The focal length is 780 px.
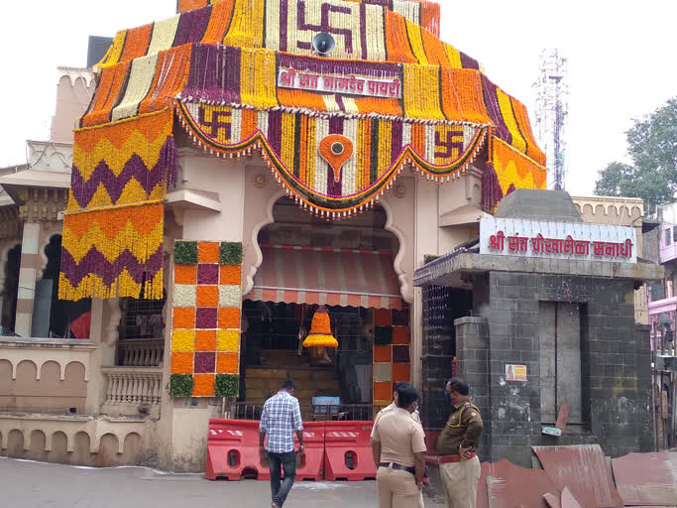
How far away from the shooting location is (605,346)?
35.6 ft

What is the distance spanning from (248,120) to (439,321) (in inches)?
187

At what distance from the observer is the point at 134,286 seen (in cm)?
1323

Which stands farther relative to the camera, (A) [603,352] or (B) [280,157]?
(B) [280,157]

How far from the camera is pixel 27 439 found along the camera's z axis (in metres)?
13.8

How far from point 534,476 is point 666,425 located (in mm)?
7742

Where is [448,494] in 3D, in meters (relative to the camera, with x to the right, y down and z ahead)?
(1.08, 2.35, 7.64)

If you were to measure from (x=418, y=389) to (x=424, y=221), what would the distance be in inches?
120

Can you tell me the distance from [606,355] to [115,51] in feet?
35.6

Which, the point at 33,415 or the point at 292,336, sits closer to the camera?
the point at 33,415

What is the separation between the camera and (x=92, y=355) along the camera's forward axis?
15.0m

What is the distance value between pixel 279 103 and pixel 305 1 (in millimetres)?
2812

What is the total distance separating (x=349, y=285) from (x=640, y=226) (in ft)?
39.6

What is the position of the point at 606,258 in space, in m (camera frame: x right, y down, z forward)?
(3.80, 0.06, 11.08)

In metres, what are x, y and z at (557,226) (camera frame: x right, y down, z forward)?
(3.07, -0.38, 10.94)

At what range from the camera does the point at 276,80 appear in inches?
534

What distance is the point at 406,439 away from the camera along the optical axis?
6528 mm

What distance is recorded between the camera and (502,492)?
9.54 meters

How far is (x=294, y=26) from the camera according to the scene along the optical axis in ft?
47.9

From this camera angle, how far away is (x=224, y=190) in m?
13.7

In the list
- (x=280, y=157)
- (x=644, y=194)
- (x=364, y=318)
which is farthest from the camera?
(x=644, y=194)

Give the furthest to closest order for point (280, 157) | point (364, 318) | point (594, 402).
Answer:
1. point (364, 318)
2. point (280, 157)
3. point (594, 402)
